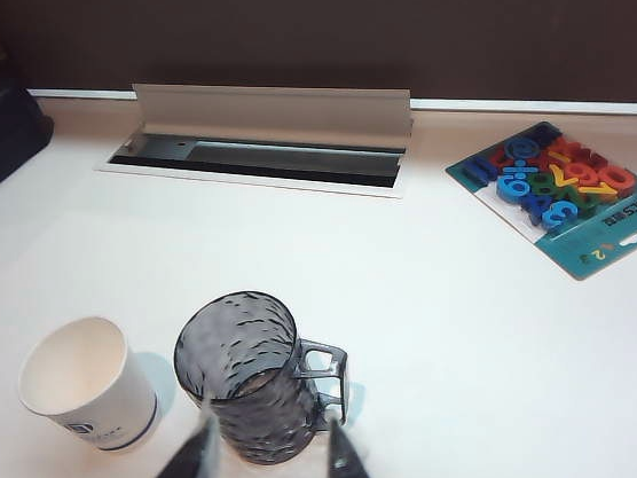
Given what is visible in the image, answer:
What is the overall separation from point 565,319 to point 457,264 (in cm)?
9.4

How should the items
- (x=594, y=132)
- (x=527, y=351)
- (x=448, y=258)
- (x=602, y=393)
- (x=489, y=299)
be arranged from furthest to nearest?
(x=594, y=132) > (x=448, y=258) > (x=489, y=299) > (x=527, y=351) > (x=602, y=393)

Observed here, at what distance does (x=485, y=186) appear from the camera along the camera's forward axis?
511 millimetres

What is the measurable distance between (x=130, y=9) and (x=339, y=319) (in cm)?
46.8

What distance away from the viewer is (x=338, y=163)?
1.907 feet

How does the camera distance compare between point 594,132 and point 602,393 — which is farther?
point 594,132

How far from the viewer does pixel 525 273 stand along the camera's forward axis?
0.43 m

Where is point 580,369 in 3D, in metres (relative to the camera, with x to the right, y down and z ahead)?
(0.184, 0.091, 0.370)

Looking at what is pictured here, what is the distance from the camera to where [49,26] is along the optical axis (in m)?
0.69

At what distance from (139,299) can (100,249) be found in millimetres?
98

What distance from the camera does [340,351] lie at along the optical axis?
31.8 cm

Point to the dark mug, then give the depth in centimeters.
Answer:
[249,374], 40.3 centimeters

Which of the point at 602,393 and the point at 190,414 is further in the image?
the point at 190,414

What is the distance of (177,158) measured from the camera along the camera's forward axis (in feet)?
2.12

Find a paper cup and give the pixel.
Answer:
(83, 391)

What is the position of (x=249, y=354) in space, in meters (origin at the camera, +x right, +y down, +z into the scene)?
(-0.052, 0.086, 0.391)

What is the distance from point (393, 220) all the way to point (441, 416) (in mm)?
197

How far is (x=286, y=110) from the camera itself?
2.046ft

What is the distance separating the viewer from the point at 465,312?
16.47 inches
